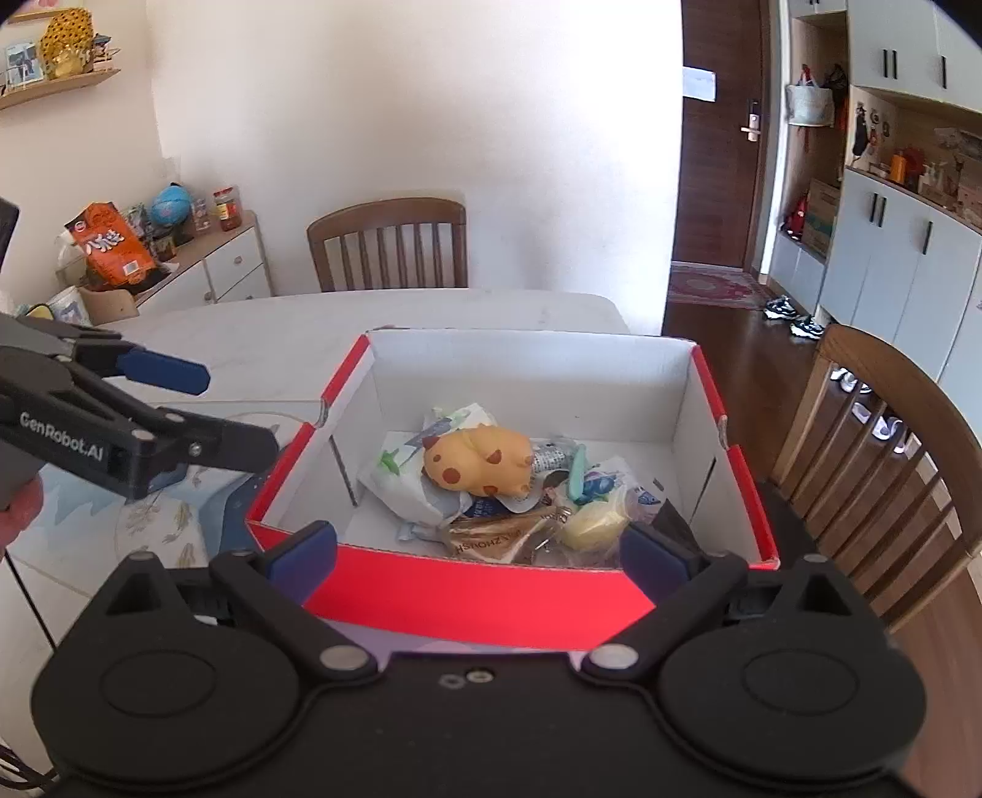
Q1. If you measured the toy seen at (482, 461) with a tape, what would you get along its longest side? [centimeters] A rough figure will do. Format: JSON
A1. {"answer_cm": 7}

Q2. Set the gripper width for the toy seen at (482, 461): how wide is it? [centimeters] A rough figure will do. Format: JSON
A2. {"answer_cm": 5}

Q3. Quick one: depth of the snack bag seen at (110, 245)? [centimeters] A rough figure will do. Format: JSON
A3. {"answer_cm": 71}

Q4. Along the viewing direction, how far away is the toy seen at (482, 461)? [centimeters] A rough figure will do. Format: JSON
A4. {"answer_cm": 30}

